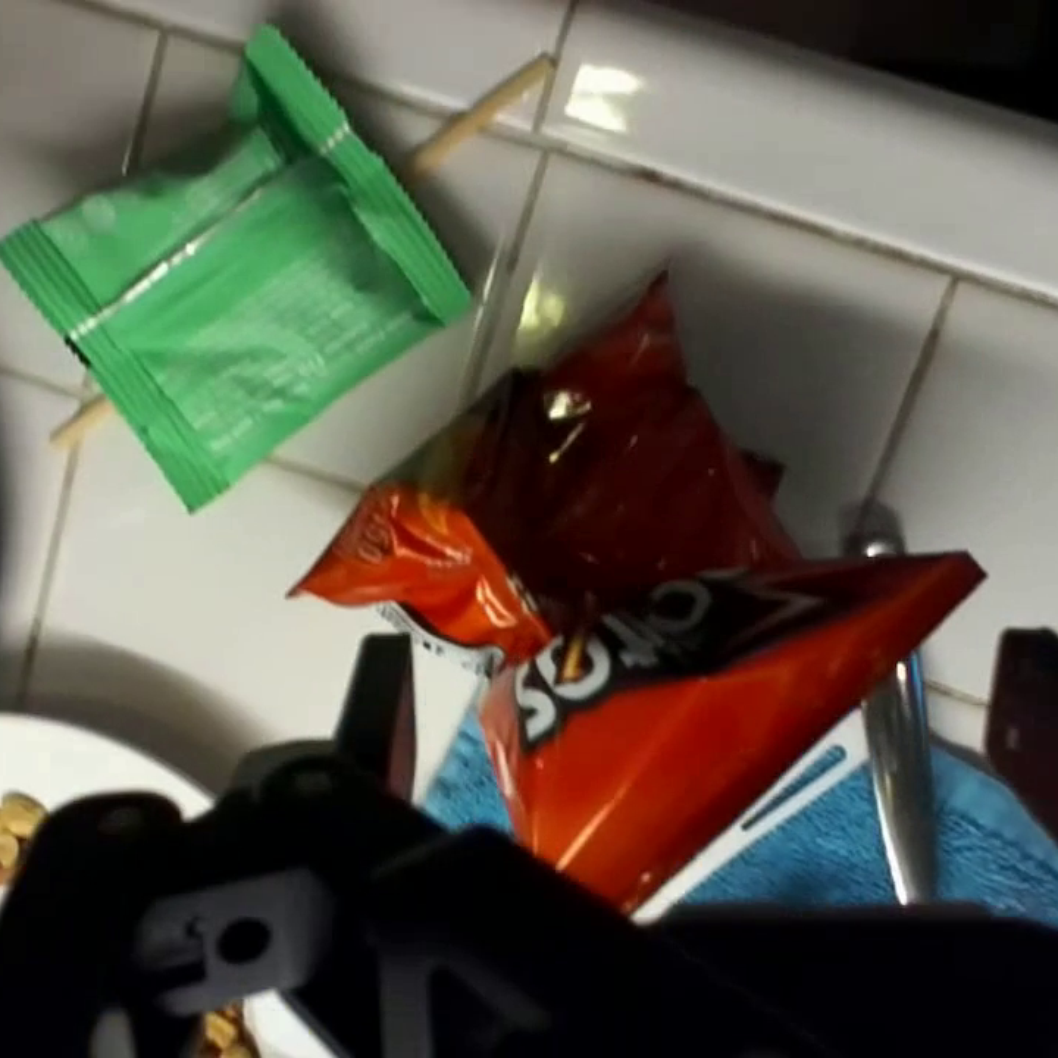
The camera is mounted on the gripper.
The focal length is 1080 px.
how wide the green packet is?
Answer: Somewhere near 3.9 inches.
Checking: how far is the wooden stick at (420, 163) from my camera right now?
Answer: 11.4 inches, roughly.
